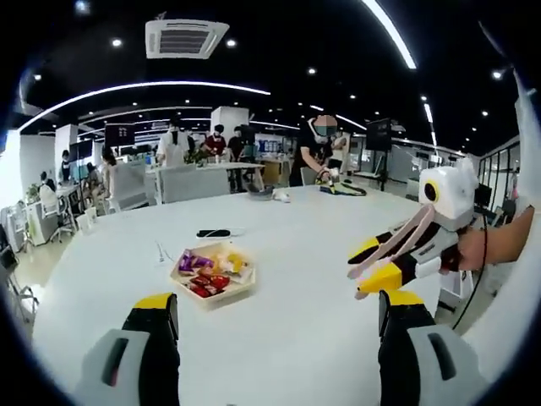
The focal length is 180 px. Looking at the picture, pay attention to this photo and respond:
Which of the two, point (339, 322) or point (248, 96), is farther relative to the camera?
point (248, 96)

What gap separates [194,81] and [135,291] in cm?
409.5

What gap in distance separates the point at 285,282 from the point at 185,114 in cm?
647.7

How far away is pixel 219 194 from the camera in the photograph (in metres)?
1.168

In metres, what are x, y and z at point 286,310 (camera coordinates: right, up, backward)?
(0.024, -0.202, -0.318)

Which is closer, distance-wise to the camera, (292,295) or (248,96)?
(292,295)

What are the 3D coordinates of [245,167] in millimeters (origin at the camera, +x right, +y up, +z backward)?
(-559, 812, -3280)

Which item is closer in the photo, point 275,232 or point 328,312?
point 328,312

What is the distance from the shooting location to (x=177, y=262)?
38.8 cm

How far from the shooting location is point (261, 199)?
105.1cm

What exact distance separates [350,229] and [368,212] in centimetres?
32.1

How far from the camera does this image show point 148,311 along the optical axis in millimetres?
68

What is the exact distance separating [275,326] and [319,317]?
3.50 inches

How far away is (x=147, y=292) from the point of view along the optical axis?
30.5 cm

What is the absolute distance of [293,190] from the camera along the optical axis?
133.6 centimetres

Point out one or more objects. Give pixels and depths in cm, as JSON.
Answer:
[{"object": "round white table", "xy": [287, 228], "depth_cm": 69.7}, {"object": "shallow beige container", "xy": [239, 289], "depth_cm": 34.4}]

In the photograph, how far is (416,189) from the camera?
368.6 centimetres

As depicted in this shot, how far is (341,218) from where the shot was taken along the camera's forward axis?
2.714 ft
